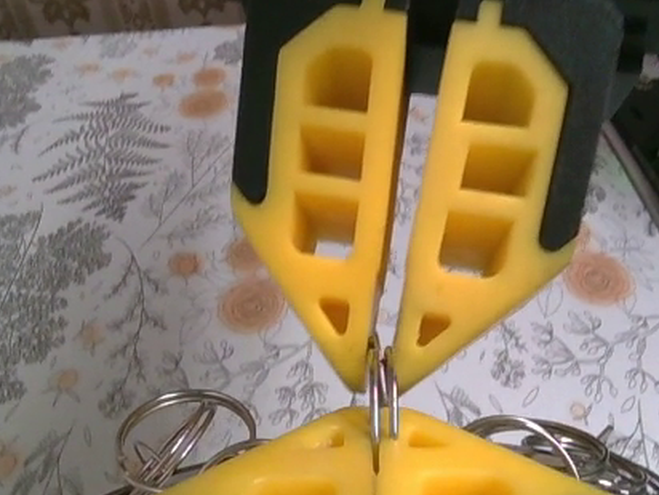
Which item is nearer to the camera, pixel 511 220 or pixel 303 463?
pixel 303 463

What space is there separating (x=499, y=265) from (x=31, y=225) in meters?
0.397

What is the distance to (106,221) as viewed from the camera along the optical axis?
42.4 centimetres

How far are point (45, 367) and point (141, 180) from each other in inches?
6.06

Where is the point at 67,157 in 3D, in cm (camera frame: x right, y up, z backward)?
(-19.6, 6.8, -47.5)

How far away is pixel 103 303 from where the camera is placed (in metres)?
0.376

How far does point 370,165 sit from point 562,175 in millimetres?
30

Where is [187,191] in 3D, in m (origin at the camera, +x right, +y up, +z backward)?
(-0.098, 0.039, -0.439)

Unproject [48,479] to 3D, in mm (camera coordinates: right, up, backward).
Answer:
(-131, -108, -304)

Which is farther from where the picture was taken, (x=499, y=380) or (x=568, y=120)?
(x=499, y=380)

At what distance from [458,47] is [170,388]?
0.916 feet

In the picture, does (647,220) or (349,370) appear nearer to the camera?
(349,370)

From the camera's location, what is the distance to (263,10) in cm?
10.0

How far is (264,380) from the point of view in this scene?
0.332m

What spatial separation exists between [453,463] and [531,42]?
63mm

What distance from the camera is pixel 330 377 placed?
1.084ft

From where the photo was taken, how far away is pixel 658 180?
40.3 cm

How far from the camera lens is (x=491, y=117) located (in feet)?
0.349

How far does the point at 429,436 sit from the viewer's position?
81 mm

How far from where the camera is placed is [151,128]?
494mm

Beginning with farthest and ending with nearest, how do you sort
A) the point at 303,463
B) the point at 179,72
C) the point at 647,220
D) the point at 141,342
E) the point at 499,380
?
the point at 179,72 > the point at 647,220 > the point at 141,342 > the point at 499,380 > the point at 303,463

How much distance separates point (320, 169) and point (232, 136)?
38.2 centimetres

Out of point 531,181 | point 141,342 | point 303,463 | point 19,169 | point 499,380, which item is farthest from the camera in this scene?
point 19,169
